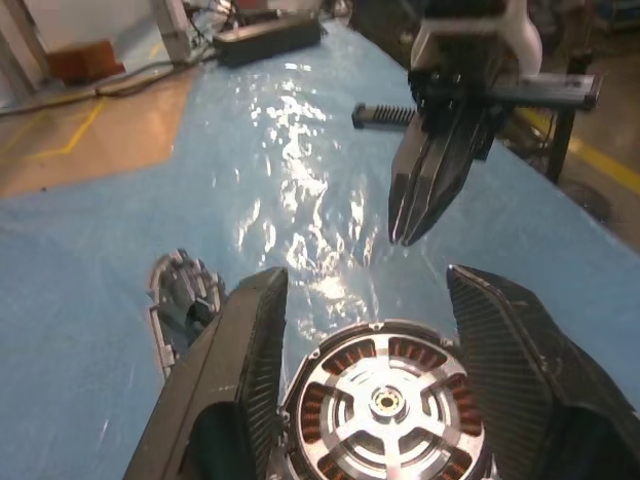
**Question:** what is distance of the pale grey spoked rotor seen at <389, 404> to the camera
A. 5 inches B. 7 inches
**Answer:** B.

**Question:** what is distance of pixel <401, 329> to the camera
A. 12 inches B. 8 inches
**Answer:** B.

**Question:** what is distance of pixel <618, 269> to the camera
A. 30 inches B. 17 inches C. 10 inches D. 53 inches
**Answer:** C.

**Question:** what is distance of pixel <105, 340> to the camera
A. 11 inches B. 33 inches C. 19 inches
**Answer:** A.

**Question:** what is distance of pixel <325, 211> to the camera
A. 8 inches B. 14 inches
**Answer:** B.

**Question:** what is distance of pixel <468, 347> to the camera
A. 4 inches B. 2 inches
**Answer:** A.

**Question:** farther from camera: pixel <251, 470> or pixel <399, 372>?
A. pixel <251, 470> B. pixel <399, 372>
**Answer:** B.

